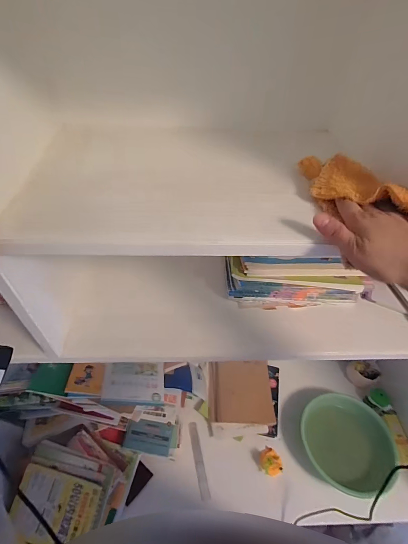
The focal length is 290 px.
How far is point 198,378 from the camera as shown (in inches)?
41.15

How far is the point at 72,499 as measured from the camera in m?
0.757

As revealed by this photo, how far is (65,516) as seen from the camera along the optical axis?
29.29 inches

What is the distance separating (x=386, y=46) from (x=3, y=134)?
1.458 ft

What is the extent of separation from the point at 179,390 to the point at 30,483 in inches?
19.06

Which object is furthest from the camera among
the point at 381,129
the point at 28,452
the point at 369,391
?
the point at 369,391

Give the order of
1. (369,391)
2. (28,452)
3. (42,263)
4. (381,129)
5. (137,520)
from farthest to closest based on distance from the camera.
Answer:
(369,391) → (28,452) → (137,520) → (42,263) → (381,129)

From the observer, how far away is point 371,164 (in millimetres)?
397

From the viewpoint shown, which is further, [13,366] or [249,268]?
[13,366]

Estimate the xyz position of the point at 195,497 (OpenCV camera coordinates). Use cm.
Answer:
(-3.0, 68.8, 86.0)

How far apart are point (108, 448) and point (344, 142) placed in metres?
0.963

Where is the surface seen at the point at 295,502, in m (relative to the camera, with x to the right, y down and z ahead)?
(0.267, 0.685, 0.856)

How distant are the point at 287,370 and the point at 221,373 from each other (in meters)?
0.257

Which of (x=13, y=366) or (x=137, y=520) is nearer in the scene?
(x=137, y=520)

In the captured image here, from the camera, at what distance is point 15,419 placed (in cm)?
86.8

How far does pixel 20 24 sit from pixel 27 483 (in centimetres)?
101.4

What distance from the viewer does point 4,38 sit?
11.27 inches

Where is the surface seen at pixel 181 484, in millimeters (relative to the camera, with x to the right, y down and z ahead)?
(-71, 657, 870)

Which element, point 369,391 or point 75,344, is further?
point 369,391

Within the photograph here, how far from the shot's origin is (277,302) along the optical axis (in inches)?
22.53

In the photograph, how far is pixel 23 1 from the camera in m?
0.289

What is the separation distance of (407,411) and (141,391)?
914 mm

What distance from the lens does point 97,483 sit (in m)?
0.777
